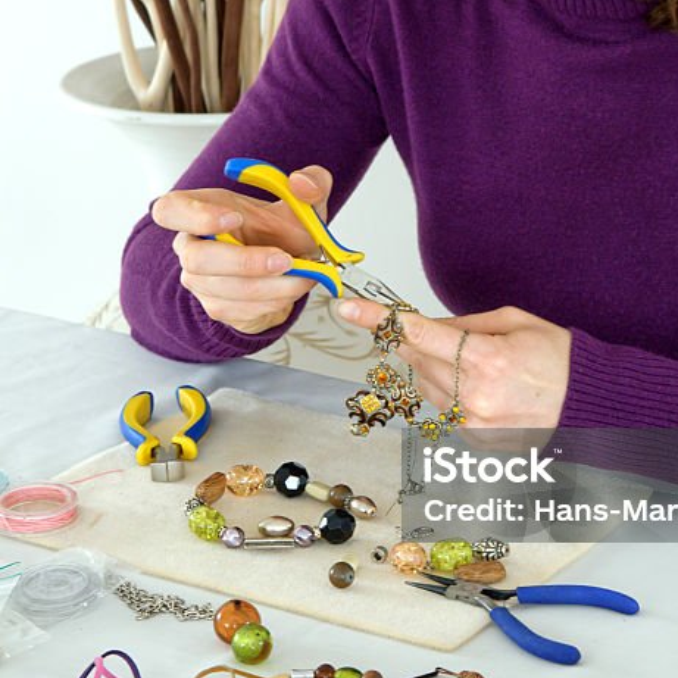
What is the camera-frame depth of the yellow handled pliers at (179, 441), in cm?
113.9
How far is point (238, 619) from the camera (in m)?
0.907
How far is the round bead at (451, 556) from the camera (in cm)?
97.8
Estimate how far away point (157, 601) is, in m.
0.941
